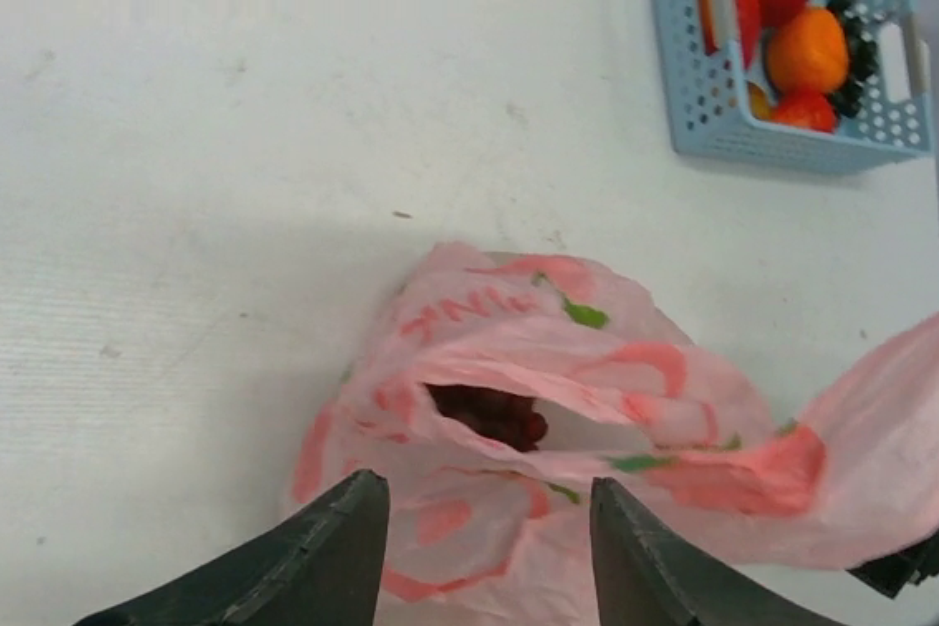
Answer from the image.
Question for the scene: gripper goes 0.015m ahead in its facing direction — is the pink plastic bag seen at (818, 492) still beyond it? Answer: Yes.
Which way, and how far, should the hand shift sideways to be centered on the pink plastic bag seen at (818, 492)? Answer in m. Roughly is fine. Answer: right by 0.10
